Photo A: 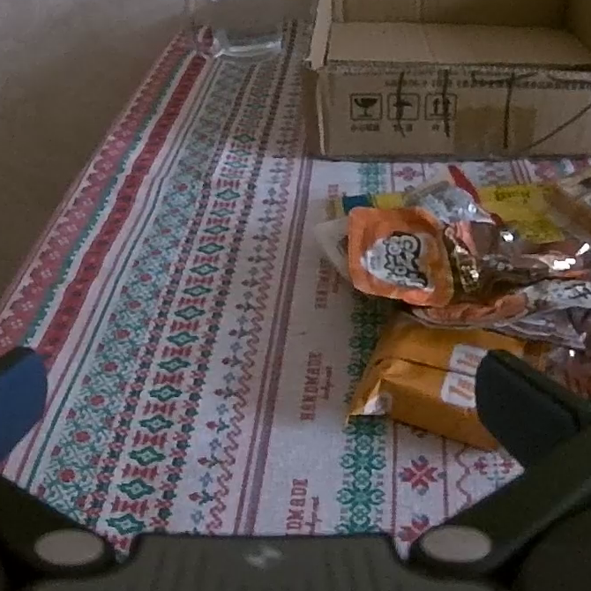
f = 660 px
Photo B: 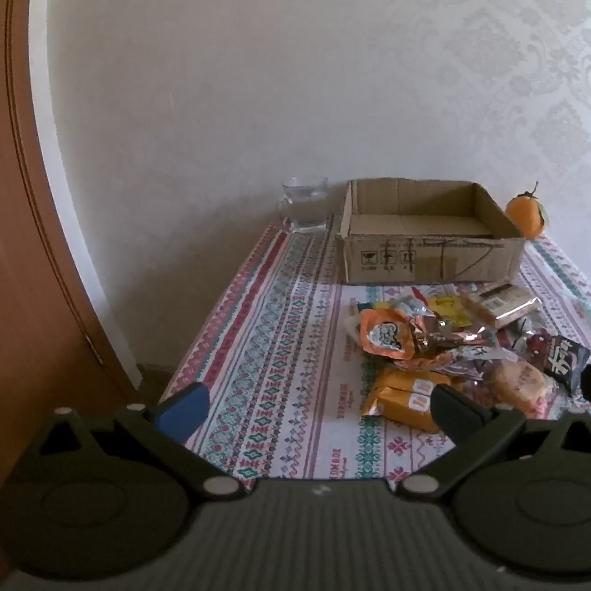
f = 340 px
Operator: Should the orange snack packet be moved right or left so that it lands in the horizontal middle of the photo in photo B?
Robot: Left
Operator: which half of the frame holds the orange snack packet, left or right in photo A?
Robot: Right
